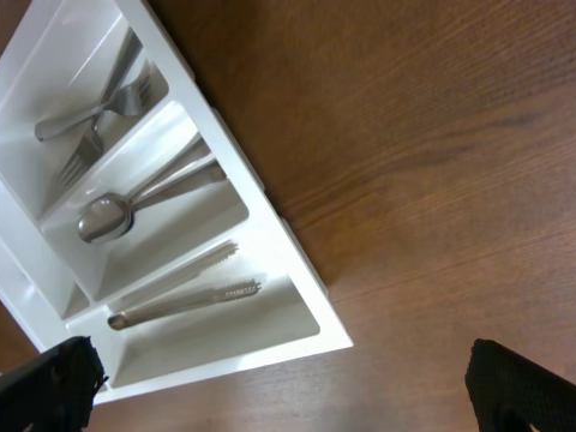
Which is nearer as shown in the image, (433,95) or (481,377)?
(481,377)

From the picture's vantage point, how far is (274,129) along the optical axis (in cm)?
29.6

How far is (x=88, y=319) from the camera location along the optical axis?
451 millimetres

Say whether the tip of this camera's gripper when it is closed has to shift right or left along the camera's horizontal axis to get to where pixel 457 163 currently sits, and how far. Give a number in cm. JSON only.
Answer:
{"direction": "right", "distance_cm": 11.3}

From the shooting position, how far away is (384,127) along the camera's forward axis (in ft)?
0.867

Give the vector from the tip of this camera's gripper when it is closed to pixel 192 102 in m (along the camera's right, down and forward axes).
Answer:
(-0.061, -0.110, 0.163)

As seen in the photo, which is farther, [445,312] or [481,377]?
[445,312]

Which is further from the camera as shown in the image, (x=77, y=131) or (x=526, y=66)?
(x=77, y=131)

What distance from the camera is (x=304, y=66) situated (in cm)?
26.9

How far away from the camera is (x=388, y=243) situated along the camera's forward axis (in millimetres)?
297

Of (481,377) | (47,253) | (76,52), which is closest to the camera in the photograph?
(481,377)

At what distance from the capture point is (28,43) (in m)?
0.295

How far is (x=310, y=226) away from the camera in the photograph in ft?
1.043

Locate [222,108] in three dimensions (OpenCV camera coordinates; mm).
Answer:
(-52, -85, 307)

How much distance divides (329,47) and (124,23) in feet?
0.563

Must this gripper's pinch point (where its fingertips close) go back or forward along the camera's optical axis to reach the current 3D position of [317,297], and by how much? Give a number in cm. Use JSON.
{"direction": "forward", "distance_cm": 18.1}

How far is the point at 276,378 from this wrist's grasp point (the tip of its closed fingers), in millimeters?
340

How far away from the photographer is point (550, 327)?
27.2 centimetres

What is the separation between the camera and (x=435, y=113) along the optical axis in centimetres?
24.9

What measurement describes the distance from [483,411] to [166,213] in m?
0.328

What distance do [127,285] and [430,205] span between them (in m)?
0.281

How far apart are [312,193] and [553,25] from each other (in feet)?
0.583

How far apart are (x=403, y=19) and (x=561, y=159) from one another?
125mm

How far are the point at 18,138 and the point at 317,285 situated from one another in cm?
34.6

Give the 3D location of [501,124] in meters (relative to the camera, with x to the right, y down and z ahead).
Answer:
(0.129, -0.056, 0.236)

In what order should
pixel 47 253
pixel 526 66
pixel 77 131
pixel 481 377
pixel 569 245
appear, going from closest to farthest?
pixel 481 377 → pixel 526 66 → pixel 569 245 → pixel 77 131 → pixel 47 253

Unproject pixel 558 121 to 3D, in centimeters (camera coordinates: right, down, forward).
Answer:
(15.5, -5.4, 22.5)
